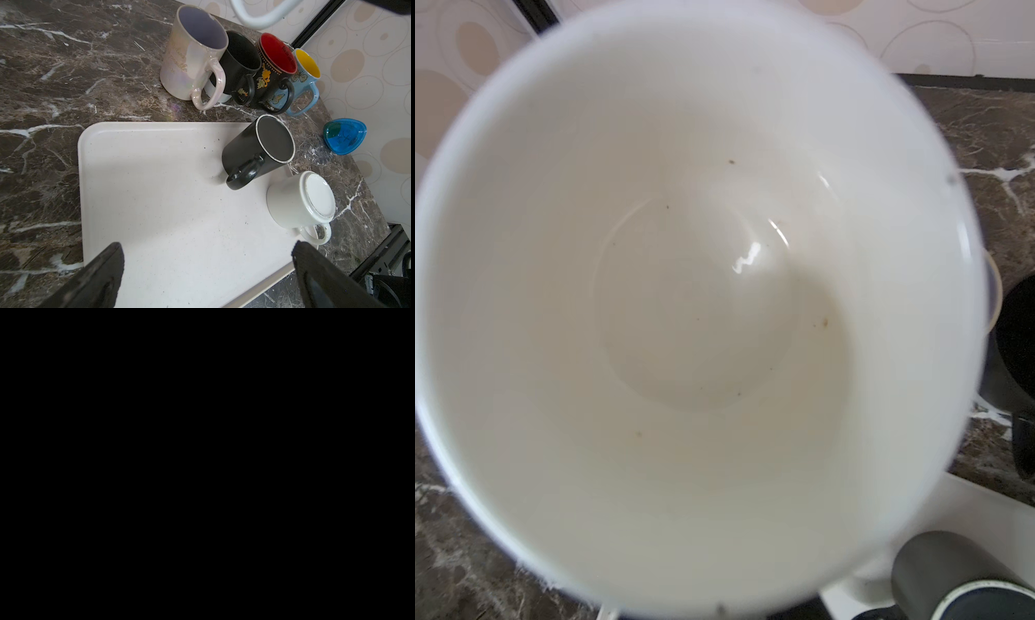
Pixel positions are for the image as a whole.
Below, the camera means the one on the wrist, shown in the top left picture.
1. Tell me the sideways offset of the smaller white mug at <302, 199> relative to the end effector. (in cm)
Right: 15 cm.
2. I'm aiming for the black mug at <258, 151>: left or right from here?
Right.
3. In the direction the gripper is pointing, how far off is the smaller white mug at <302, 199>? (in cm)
Roughly 15 cm.
